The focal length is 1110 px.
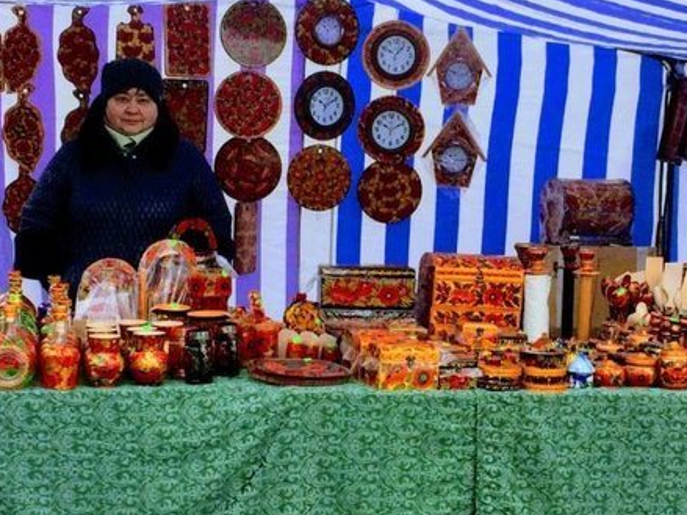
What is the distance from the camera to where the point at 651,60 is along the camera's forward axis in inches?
221

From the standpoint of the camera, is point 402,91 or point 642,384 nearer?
point 642,384

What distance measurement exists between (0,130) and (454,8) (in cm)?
214

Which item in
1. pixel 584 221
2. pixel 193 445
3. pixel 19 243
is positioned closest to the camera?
pixel 193 445

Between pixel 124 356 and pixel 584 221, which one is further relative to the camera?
pixel 584 221

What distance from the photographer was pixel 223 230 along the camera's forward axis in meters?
4.38

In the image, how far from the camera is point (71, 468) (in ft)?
10.1

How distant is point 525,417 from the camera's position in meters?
3.26

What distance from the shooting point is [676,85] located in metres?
5.60

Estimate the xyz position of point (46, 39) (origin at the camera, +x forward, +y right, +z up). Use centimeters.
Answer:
(512, -134, 98)

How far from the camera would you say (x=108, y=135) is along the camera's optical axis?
4175mm

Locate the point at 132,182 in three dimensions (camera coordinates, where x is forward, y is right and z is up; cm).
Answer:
(419, -78, 28)

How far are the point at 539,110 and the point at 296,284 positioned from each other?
1.50 m

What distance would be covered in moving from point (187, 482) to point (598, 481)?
48.3 inches

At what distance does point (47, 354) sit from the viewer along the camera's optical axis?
10.2 feet

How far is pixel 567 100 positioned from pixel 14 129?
2.67 meters

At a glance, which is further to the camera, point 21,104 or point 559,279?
point 21,104

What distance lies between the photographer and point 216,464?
3.16 metres

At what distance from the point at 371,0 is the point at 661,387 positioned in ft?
8.63

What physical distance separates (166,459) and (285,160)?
2.48m

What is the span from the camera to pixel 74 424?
3072 mm

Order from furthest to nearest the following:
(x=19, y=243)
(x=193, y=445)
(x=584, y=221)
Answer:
(x=584, y=221)
(x=19, y=243)
(x=193, y=445)

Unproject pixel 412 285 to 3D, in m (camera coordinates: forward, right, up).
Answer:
(4.16, 0.26, -0.11)
